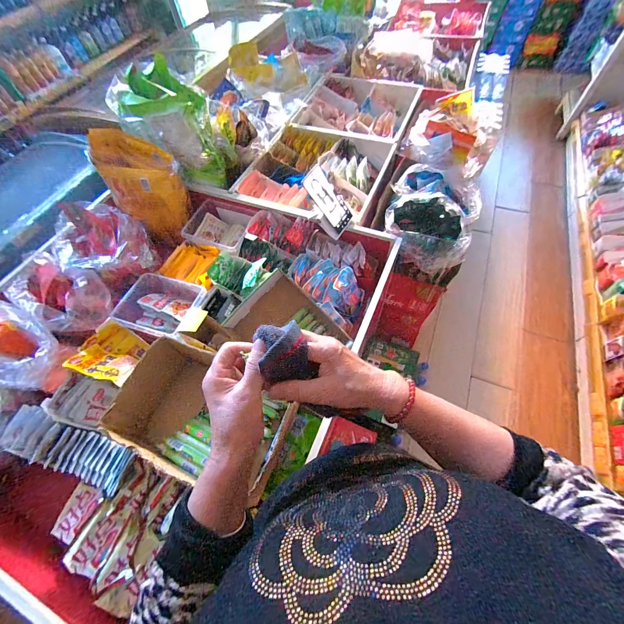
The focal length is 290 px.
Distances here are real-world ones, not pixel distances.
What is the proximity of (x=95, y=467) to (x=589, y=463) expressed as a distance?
171.4 centimetres

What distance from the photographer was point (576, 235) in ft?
5.629

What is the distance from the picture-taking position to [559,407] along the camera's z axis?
130.2 centimetres

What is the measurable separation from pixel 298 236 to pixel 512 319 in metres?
1.336

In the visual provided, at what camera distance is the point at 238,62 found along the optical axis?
48.81 inches

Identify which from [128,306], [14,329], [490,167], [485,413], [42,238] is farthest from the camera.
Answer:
[490,167]

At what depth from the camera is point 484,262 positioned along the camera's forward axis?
1719 millimetres

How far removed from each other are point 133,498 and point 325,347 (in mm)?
551

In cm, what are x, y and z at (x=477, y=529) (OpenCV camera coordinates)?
(13.9, 18.3, 24.3)

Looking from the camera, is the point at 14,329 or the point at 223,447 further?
the point at 14,329

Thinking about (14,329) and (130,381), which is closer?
(130,381)

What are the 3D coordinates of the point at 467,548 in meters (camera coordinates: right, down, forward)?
(0.129, 0.196, 0.239)

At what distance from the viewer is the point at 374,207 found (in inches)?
35.35

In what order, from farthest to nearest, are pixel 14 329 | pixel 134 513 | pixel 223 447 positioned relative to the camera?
pixel 14 329 > pixel 134 513 > pixel 223 447

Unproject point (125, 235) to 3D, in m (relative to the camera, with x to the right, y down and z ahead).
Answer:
(-0.504, -0.208, 0.778)

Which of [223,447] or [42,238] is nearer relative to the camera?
[223,447]

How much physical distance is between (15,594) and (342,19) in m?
2.121

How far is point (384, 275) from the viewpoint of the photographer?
0.695m

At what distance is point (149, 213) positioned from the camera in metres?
0.873

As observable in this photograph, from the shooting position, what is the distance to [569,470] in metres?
0.265

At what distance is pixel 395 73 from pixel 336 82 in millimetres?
340

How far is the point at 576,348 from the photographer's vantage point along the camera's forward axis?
141.3 cm

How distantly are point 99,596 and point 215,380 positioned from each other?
519 mm
